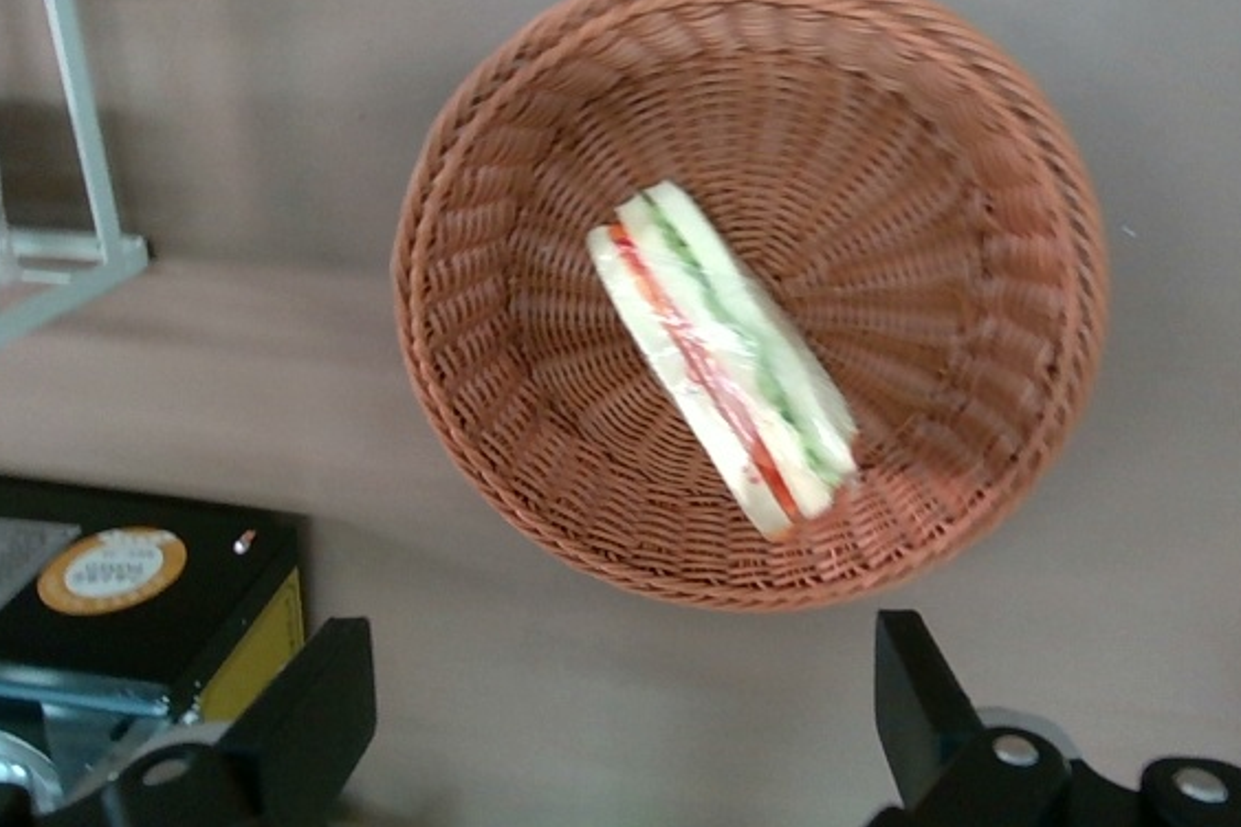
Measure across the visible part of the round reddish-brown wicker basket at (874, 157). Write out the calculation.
Physical size: about 29.3 cm
Edges: (397, 282), (1105, 282)
Size in the image = 1105 - 397 = 708 px
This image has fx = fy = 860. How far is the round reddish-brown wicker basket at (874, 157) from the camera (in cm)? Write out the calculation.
Distance from the camera = focal length * physical size / size in the image = 860 * 29.3 / 708 = 35.6 cm
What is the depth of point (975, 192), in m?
0.373
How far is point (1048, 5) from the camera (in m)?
0.353
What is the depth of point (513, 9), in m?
0.370
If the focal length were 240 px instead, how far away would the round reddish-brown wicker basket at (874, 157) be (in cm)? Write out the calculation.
Distance from the camera = focal length * physical size / size in the image = 240 * 29.3 / 708 = 9.9 cm
